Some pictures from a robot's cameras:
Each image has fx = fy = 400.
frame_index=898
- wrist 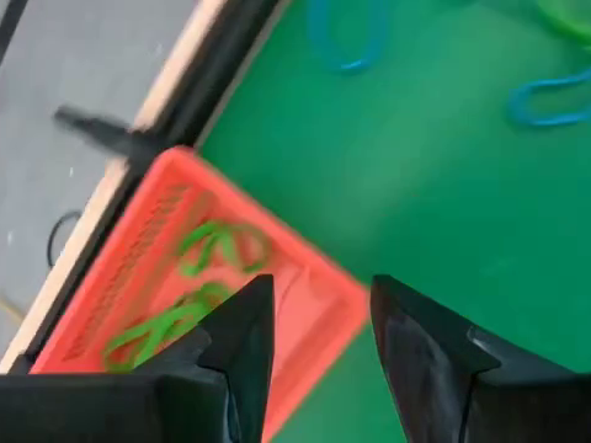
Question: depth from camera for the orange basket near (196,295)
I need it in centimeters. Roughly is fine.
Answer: 23 cm

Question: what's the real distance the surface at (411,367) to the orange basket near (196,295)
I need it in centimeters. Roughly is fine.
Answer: 17 cm

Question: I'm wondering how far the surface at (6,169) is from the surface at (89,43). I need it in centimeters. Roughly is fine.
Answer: 52 cm

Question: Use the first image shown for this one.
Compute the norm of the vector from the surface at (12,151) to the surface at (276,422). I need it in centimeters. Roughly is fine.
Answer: 153 cm

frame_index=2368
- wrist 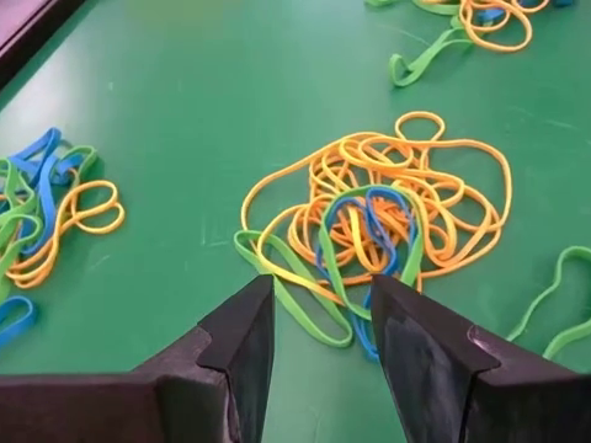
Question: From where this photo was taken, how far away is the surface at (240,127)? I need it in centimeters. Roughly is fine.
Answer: 27 cm

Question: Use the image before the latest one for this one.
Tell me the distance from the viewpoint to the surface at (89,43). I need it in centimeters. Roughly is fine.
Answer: 124 cm

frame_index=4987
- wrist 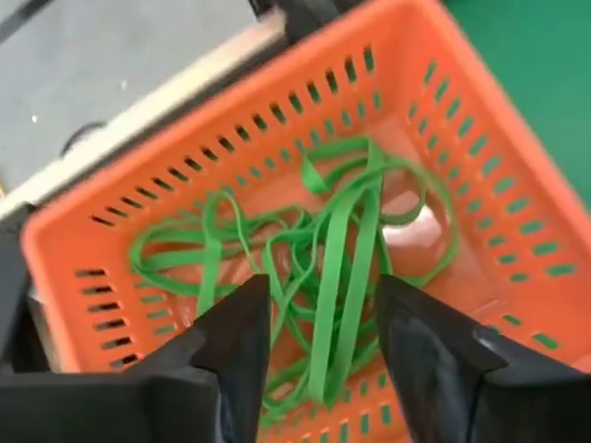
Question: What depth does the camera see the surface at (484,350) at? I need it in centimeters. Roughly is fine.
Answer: 7 cm

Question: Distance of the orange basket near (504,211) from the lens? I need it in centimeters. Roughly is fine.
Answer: 12 cm

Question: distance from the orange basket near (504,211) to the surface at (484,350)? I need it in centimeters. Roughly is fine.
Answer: 7 cm

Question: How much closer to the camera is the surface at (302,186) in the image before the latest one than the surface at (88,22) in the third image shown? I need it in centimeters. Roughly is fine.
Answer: 108 cm

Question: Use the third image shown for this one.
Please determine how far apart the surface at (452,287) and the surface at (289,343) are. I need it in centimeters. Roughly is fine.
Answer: 7 cm

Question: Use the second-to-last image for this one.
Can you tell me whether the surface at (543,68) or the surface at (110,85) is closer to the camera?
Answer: the surface at (543,68)

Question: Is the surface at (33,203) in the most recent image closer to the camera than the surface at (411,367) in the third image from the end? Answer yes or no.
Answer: no

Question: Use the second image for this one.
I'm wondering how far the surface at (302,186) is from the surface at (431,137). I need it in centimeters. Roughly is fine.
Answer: 8 cm

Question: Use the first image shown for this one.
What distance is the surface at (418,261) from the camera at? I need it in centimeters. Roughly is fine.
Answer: 20 cm

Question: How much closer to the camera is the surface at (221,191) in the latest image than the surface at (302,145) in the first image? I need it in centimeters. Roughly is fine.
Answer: 6 cm

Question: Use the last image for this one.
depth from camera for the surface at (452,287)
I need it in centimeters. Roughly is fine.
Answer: 15 cm

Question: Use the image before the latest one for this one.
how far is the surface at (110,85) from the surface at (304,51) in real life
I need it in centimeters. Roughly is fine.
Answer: 16 cm

